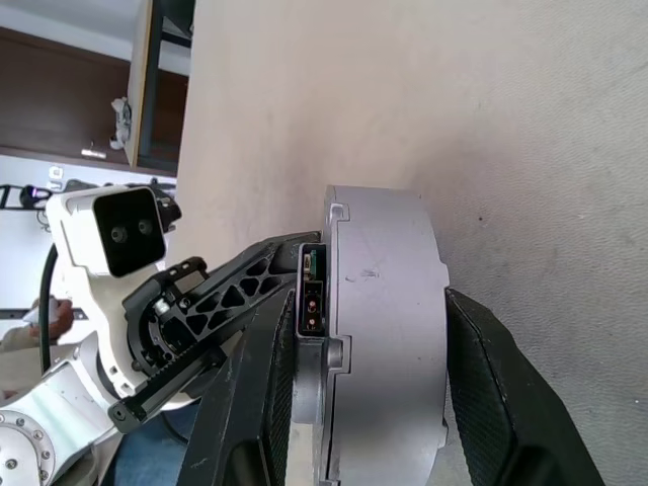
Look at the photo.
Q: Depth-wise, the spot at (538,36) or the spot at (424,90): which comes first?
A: spot at (538,36)
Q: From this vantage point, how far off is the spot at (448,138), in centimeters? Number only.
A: 14.4
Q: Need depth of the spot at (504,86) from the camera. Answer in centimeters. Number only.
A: 12.5
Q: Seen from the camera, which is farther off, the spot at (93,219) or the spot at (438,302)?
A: spot at (93,219)
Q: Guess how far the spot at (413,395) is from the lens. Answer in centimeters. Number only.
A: 8.0
